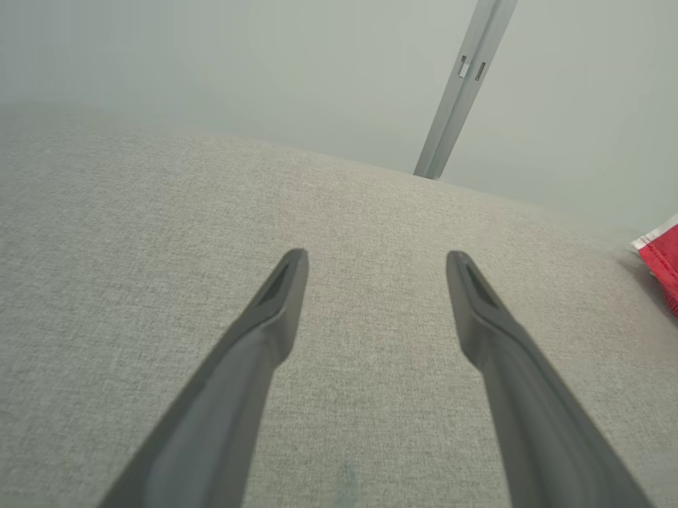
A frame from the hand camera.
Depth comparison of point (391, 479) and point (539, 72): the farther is point (539, 72).
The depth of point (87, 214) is 9.6 inches.
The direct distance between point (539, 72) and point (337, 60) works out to 16.2 inches.
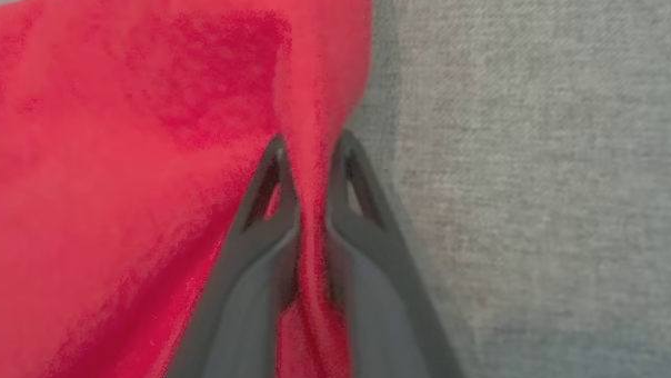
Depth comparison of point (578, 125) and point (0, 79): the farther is point (0, 79).
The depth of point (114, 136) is 5.0 inches.
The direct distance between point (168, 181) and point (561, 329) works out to 3.2 inches.
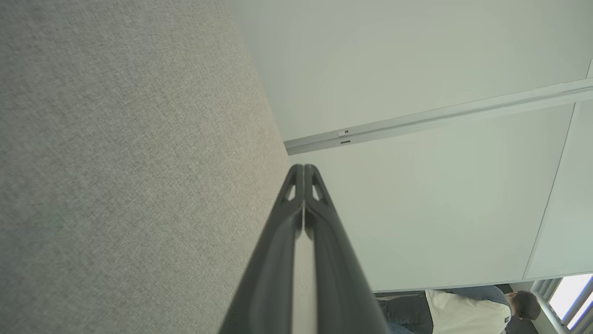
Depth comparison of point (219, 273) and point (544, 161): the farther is point (544, 161).
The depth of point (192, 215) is 7.7 inches.
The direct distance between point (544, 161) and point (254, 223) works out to 39.4 inches.
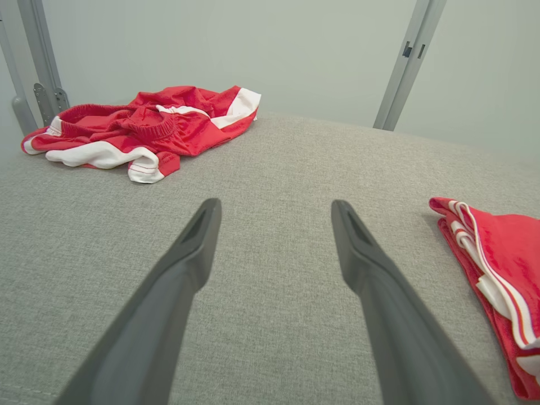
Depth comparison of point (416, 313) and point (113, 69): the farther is point (113, 69).
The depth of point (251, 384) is 6.8 inches.
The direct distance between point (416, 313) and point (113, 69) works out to 37.8 inches.
